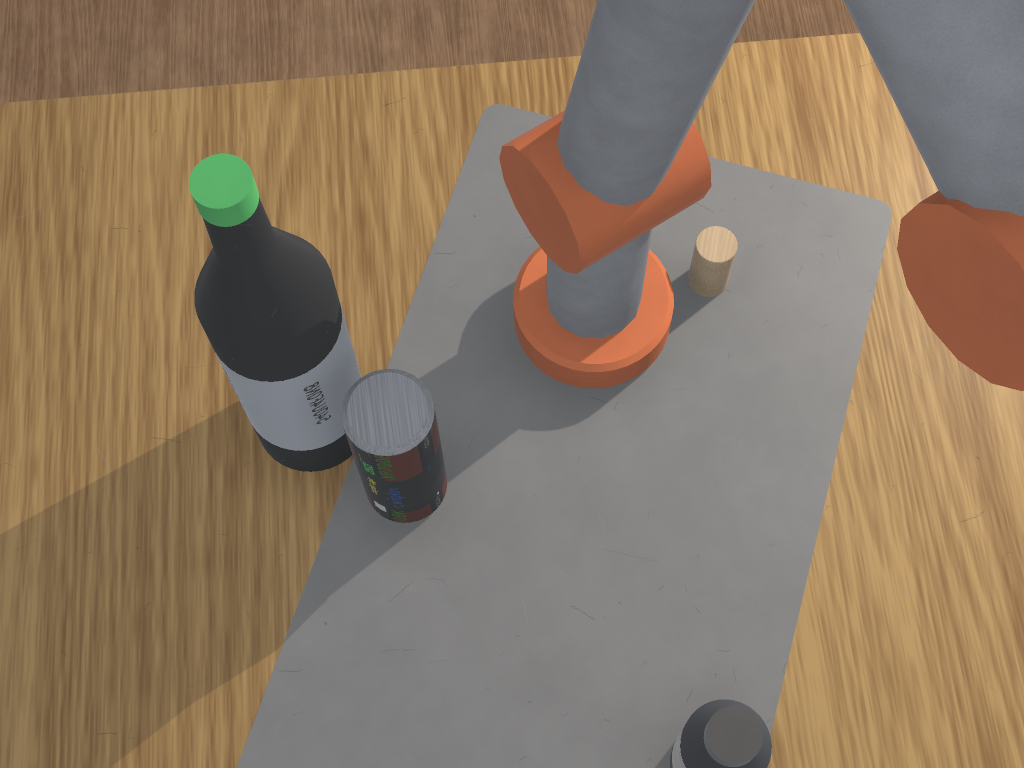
[request] From where this photo was taken, how far away is the cylinder at (712, 261)? Give it in centimeters. A rough figure will do.
[reply] ~92 cm
[request] How much farther off is the spot at pixel (846, 23) than the bottle at (273, 321)? Give it in centimeters. A rough figure will do.
[reply] ~137 cm
[request] Give an estimate of the distance between the cylinder at (712, 261) and the can at (396, 444). Give it in centimeters. A rough figure will do.
[reply] ~26 cm
[request] Depth reading at the spot at pixel (331, 458)? Give it in centimeters. A rough figure will do.
[reply] ~91 cm
[request] I want to know how far the can at (396, 444) is from the camera. Give it in centimeters. A rough figure will do.
[reply] ~78 cm
[request] How far does the camera sit from the spot at pixel (628, 766)? Give it in centimeters. A rough figure will do.
[reply] ~84 cm
[request] I'd like to know the distance between the bottle at (273, 321) and the spot at pixel (99, 639). Give it in centimeters. A rough figure will do.
[reply] ~28 cm
[request] What distance is the spot at pixel (99, 639) from the camera at? Give it in centimeters. A rough figure will do.
[reply] ~88 cm
